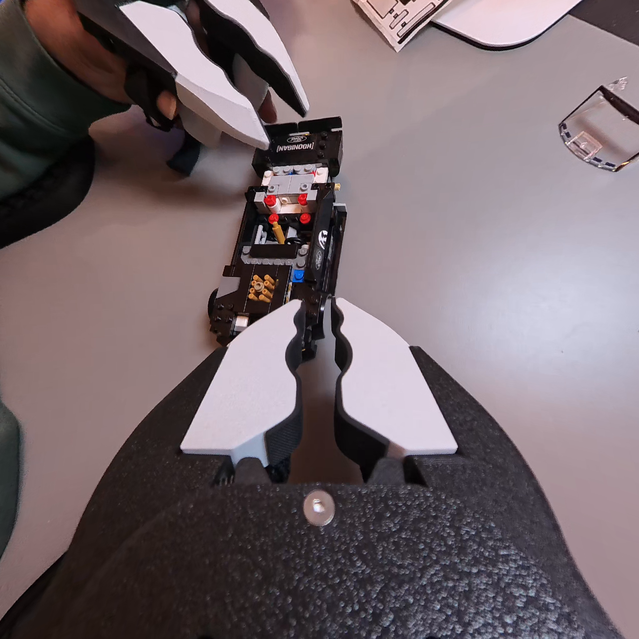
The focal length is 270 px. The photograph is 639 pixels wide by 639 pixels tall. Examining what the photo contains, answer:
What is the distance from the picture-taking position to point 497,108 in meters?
0.191

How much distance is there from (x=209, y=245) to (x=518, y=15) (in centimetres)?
29.7

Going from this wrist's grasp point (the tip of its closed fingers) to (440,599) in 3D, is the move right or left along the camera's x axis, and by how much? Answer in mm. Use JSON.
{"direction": "right", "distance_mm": 18}

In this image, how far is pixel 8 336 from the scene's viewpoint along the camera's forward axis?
0.245 m

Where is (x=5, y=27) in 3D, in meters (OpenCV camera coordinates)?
(-0.216, -0.201, 0.184)

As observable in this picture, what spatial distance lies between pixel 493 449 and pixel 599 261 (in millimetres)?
156

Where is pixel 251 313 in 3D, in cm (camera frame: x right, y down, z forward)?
(-4.1, -0.4, 16.1)

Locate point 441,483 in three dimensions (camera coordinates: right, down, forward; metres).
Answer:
(0.026, 0.035, 0.057)

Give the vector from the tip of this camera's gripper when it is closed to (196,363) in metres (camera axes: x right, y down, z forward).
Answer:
(-0.088, 0.040, 0.047)

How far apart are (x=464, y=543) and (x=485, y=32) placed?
0.323m

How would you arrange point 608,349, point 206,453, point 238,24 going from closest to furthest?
point 206,453 < point 608,349 < point 238,24

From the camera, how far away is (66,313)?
0.236 m

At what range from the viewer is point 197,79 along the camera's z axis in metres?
0.151

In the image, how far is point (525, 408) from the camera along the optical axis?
13.8 centimetres

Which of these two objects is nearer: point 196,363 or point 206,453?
point 206,453

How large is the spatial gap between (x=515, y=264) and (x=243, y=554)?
0.613ft

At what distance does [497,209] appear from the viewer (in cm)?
17.1

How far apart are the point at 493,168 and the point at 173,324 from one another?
0.253 metres

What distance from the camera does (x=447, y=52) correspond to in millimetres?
216

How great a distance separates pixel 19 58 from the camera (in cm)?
19.2

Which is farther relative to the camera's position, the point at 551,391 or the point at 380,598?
the point at 551,391

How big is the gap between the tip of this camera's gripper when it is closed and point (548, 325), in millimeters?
125

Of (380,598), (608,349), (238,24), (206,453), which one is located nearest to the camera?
(380,598)

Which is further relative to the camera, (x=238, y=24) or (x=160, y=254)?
(x=160, y=254)

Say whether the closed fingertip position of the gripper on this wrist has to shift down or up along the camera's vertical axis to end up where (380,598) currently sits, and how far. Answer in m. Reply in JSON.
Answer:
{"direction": "down", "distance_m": 0.049}

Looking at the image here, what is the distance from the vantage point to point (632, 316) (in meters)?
0.138

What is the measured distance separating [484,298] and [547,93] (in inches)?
6.20
